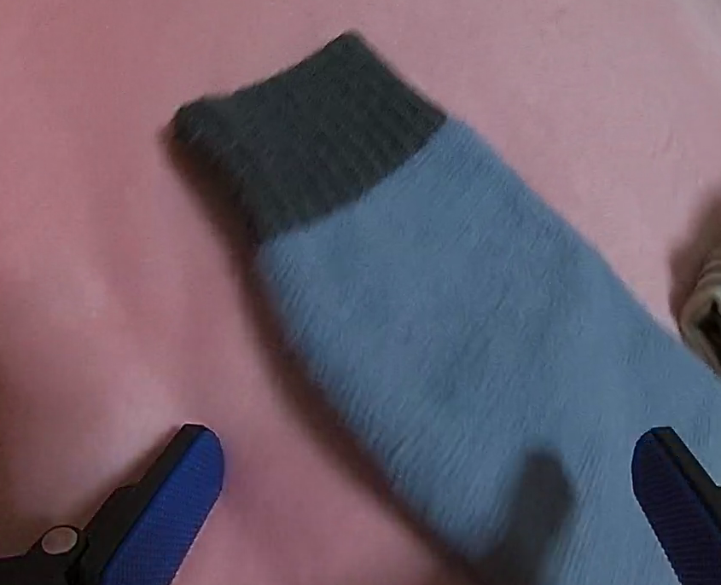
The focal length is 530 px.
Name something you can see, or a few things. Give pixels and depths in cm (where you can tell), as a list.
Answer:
- dark cuff [307,136]: 13.2 cm
- pink bed [0,51]

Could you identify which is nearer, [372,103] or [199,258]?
[199,258]

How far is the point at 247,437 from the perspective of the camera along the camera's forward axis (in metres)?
0.099

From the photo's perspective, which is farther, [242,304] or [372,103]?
[372,103]

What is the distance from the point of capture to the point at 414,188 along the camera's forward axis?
0.139m

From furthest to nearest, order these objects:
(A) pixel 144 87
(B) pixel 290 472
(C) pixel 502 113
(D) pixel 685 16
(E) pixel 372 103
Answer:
(D) pixel 685 16 > (C) pixel 502 113 > (E) pixel 372 103 > (A) pixel 144 87 > (B) pixel 290 472

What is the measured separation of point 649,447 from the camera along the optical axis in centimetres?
9.3

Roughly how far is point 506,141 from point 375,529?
0.448 ft

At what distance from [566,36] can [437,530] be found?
0.259 metres

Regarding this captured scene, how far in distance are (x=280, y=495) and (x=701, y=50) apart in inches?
22.51

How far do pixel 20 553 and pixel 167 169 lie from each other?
0.088 meters

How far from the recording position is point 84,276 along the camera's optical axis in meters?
0.098

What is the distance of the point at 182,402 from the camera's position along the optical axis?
9.6cm

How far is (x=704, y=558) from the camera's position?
66mm

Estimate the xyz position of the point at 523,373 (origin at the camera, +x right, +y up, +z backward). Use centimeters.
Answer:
(4.1, -2.1, -12.6)

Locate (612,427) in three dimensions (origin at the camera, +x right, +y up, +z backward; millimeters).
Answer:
(69, -38, -130)

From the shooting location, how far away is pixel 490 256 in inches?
5.50

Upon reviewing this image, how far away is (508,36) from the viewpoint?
215 millimetres
